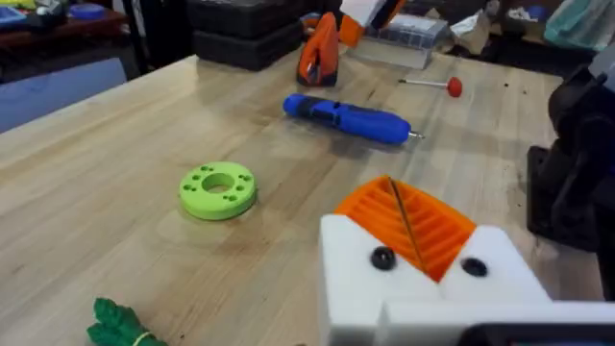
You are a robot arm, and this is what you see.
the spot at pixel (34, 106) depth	1312 millimeters.
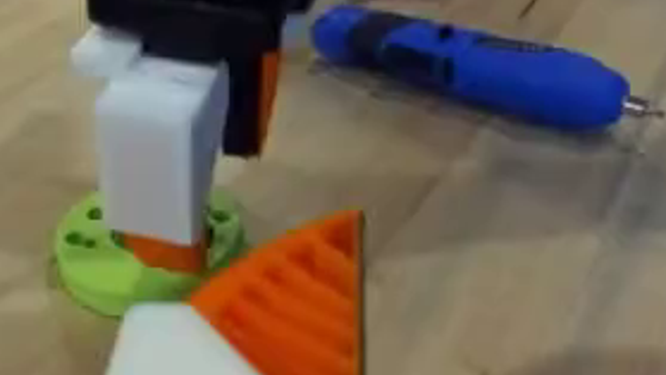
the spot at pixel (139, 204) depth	322 millimeters.
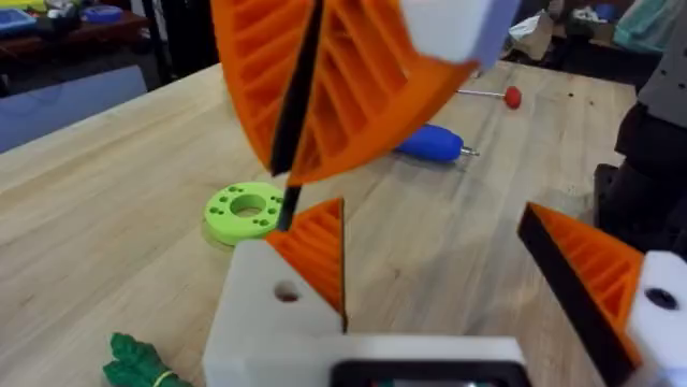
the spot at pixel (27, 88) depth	1315 millimeters.
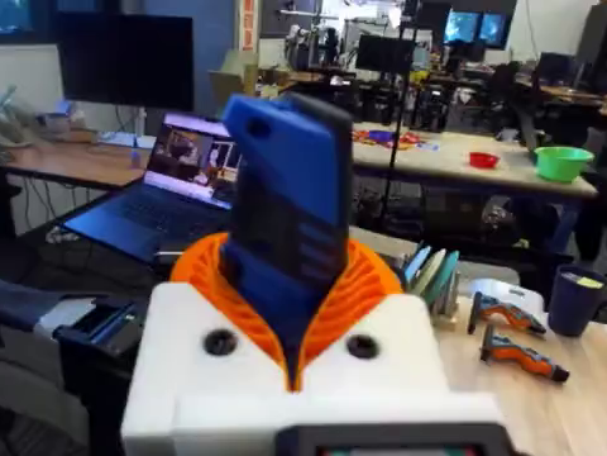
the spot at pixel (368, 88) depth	4475 millimeters.
